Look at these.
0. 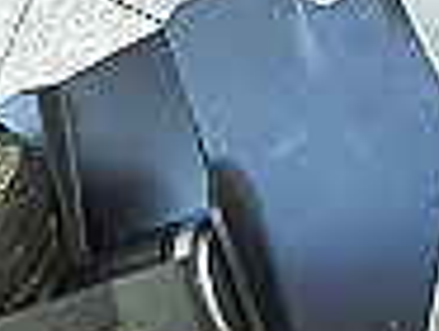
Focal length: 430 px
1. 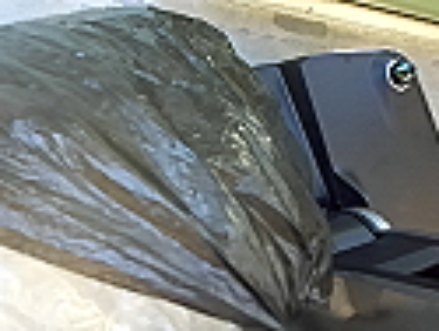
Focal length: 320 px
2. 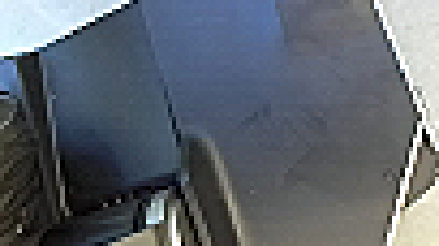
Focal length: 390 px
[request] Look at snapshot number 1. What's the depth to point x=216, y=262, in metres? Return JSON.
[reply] {"answer_m": 0.127}
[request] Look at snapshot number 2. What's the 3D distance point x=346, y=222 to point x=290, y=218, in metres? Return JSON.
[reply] {"answer_m": 0.051}
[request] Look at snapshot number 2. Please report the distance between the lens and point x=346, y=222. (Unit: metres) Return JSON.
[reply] {"answer_m": 0.370}
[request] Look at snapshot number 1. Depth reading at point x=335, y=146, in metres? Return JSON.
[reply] {"answer_m": 0.503}
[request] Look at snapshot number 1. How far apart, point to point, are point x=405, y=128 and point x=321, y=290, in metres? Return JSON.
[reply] {"answer_m": 0.480}
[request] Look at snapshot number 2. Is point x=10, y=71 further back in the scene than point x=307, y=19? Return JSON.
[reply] {"answer": true}
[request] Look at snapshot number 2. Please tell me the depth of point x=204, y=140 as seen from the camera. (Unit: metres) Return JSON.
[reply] {"answer_m": 0.405}
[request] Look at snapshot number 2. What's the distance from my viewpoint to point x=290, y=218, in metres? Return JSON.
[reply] {"answer_m": 0.372}
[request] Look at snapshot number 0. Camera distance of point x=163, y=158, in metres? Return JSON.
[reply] {"answer_m": 0.486}
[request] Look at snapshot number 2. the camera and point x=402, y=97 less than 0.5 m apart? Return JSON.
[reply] {"answer": true}
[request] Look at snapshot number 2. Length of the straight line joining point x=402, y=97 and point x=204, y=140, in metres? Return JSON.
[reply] {"answer_m": 0.189}
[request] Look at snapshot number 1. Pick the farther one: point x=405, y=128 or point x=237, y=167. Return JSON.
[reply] {"answer": "point x=405, y=128"}
